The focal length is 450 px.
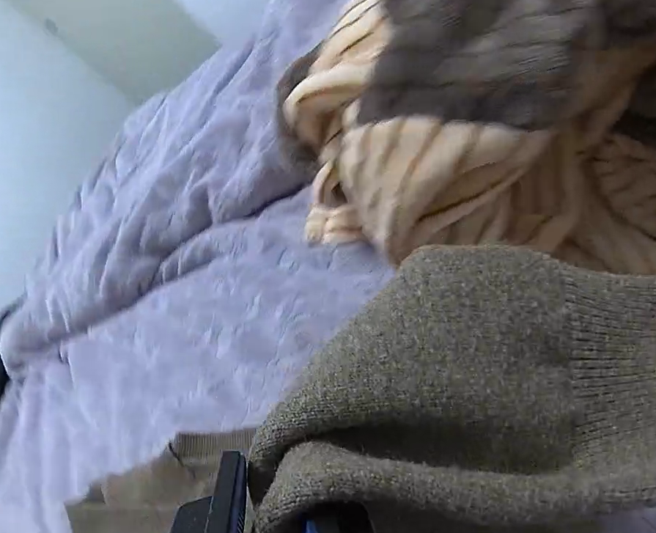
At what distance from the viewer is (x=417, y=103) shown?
240mm

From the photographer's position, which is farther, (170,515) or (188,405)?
(188,405)

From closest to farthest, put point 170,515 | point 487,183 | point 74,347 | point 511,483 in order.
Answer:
point 511,483 → point 487,183 → point 170,515 → point 74,347

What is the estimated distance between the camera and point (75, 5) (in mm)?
2122

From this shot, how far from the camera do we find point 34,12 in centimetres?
211.4

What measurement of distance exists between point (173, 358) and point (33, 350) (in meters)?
0.422

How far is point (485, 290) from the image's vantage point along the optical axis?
10.9 centimetres

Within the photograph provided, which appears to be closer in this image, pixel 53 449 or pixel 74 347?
pixel 53 449

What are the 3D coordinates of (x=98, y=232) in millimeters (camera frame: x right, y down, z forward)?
(-382, -69, 694)

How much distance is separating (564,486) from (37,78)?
2894 mm

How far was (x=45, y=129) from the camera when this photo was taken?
2058mm

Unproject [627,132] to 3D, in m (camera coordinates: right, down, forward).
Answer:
(0.247, -0.121, 0.300)

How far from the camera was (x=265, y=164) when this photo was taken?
568mm

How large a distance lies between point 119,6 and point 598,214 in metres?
2.780

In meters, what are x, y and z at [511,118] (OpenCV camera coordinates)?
(0.097, -0.081, 0.215)

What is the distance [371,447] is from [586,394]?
0.057 metres

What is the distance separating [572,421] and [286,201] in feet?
1.606

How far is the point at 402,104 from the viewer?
0.813 ft

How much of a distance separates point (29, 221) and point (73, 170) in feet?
1.454

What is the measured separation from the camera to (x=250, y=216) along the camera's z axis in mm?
585

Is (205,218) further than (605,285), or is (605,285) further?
(205,218)

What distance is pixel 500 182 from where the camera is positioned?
0.242m

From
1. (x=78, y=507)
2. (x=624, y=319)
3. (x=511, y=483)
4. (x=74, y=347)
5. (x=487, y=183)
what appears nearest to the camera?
(x=511, y=483)
